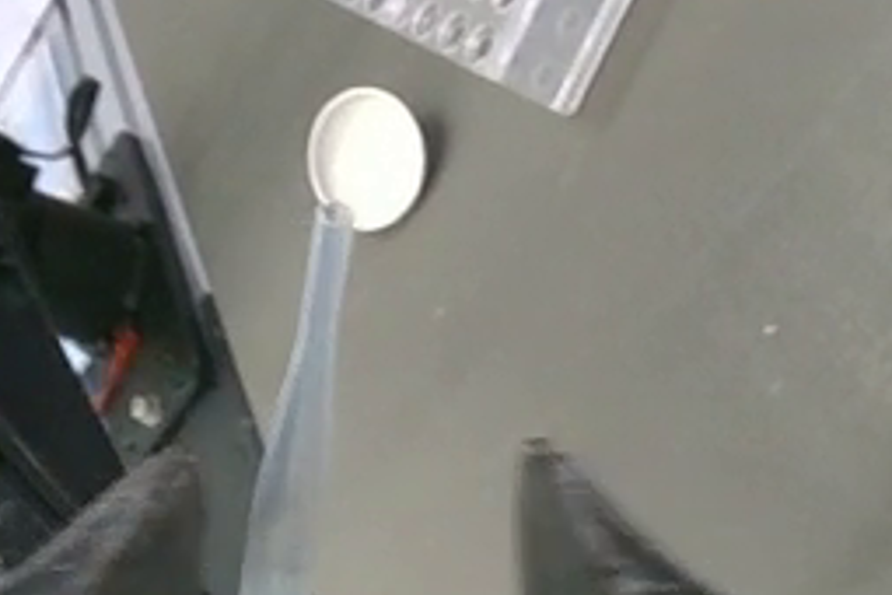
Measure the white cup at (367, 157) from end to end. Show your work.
Real size ≈ 5.3 cm
Endpoints: (367, 89), (367, 232)
Apparent size = 232 - 89 = 143 px
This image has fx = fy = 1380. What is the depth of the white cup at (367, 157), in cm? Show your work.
Depth = focal length · real size / apparent size = 1380 · 5.3 / 143 = 51.1 cm
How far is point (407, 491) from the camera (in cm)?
46.2
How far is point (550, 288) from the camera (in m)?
0.433
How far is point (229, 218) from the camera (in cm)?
61.9
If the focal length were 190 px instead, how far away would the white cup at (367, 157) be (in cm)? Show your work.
Depth = focal length · real size / apparent size = 190 · 5.3 / 143 = 7.0 cm
